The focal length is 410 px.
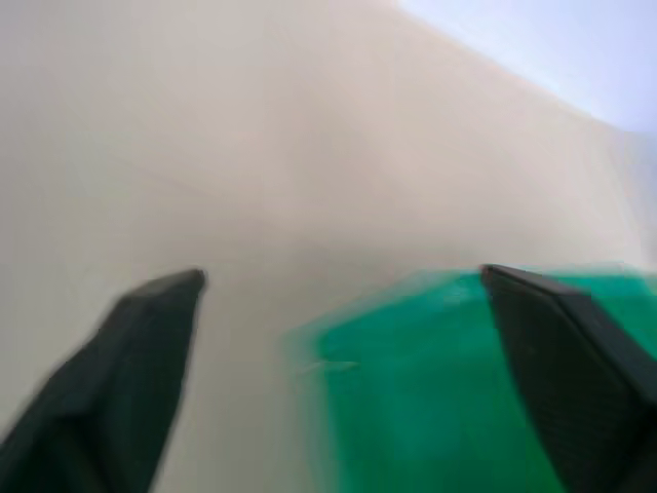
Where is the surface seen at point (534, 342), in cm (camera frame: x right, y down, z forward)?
(4.0, 1.8, 7.6)

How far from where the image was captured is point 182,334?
0.084 m

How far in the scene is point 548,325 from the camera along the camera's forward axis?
0.235 feet

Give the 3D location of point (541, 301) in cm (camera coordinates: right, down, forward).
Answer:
(4.0, 1.0, 7.4)

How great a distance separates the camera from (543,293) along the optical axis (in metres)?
0.074

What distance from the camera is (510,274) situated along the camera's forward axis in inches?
3.46

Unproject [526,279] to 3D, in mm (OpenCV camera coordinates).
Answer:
(41, 7, 81)

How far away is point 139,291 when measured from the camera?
0.077 metres

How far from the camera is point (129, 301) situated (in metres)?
0.072

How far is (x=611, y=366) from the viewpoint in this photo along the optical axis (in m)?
0.059

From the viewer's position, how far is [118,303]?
0.072m

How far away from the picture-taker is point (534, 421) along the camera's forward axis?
0.077m
